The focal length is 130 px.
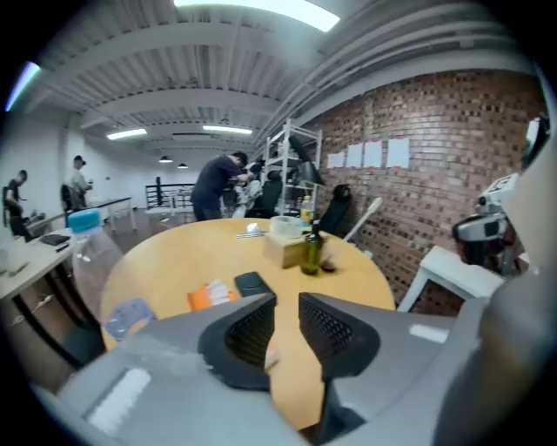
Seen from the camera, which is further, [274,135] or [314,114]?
[274,135]

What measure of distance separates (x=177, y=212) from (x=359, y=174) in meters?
5.304

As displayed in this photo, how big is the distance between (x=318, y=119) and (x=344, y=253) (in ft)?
8.162

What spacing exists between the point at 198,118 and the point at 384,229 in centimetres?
518.9

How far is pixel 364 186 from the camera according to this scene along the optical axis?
1.359 meters

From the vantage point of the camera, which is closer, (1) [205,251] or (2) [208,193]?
(1) [205,251]

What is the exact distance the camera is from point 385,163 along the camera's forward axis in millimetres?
1081

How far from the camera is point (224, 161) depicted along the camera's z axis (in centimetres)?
132.5

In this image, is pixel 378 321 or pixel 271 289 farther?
pixel 271 289

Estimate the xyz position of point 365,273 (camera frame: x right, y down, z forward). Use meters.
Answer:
(0.298, 0.166, 0.408)

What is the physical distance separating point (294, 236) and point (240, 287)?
24.1 centimetres

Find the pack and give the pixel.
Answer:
(211, 294)

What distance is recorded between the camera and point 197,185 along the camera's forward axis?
1.351 m

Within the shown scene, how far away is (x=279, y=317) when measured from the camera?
0.244 m

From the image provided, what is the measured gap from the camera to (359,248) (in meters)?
1.456

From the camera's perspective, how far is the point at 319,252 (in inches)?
14.59

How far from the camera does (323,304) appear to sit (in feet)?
0.284

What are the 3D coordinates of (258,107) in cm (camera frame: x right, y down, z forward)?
(-53.5, -273.0, 237.9)
